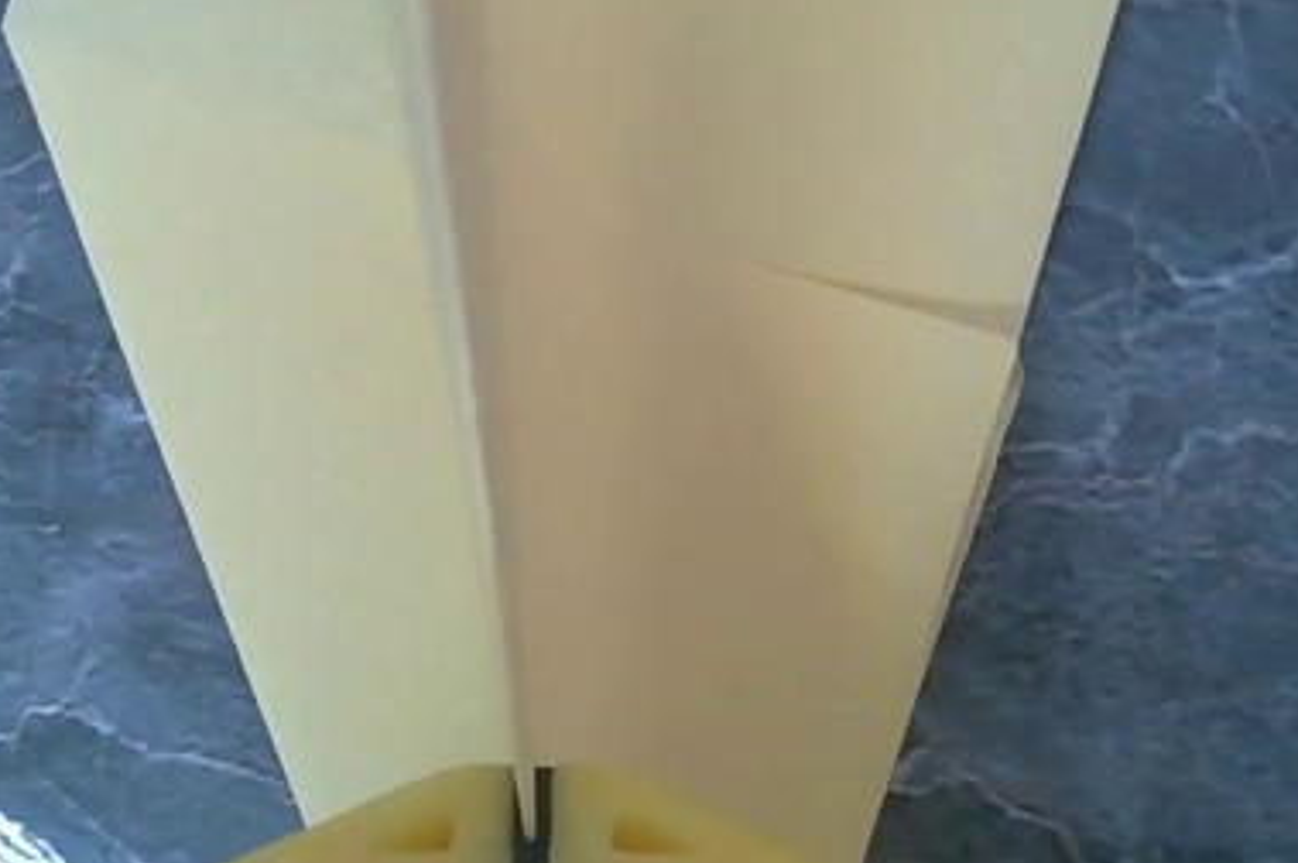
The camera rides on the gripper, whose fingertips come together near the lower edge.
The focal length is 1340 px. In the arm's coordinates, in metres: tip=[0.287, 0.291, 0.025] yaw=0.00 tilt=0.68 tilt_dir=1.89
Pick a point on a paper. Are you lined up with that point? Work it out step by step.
Paper: pixel (566, 1)
Going straight down, the gripper lands at: (580, 813)
Gap right in the picture ≈ 0.000 m
Gap up in the picture ≈ 0.065 m
Picture right, in the arm's axes = (cos(yaw), sin(yaw)) = (cos(0.00), sin(0.00)) = (1.000, 0.000)
Picture up, in the arm's axes = (-sin(yaw), cos(yaw)) = (0.000, 1.000)
Move = gap right × picture right + gap up × picture up = 0.000 × (1.000, 0.000) + 0.065 × (0.000, 1.000) = (0.000, 0.065) m
Goal = tip + move = (0.287, 0.291) + (0.000, 0.065) = (0.287, 0.356) m
Distance to move = √(0.000² + 0.065²) = 0.065 m
Lined up (within 0.02 m)? 0.065 ≥ 0.02, so no
